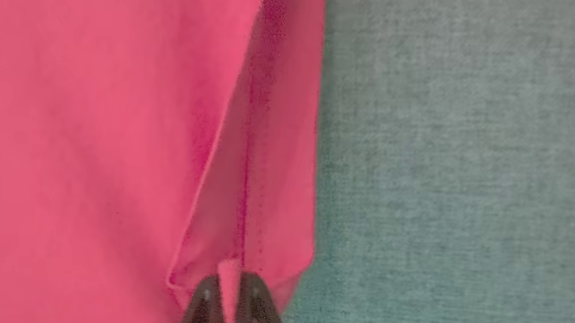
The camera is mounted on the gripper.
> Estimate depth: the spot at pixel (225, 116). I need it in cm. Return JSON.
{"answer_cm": 13.1}
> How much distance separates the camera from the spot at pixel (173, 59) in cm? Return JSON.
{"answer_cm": 14.6}
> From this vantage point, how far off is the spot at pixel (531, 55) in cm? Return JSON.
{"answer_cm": 13.8}
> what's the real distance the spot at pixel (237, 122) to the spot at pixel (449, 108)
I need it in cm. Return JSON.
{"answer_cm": 5.6}
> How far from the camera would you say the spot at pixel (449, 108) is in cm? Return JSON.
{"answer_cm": 13.9}
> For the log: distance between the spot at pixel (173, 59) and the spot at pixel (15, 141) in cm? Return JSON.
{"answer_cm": 5.8}
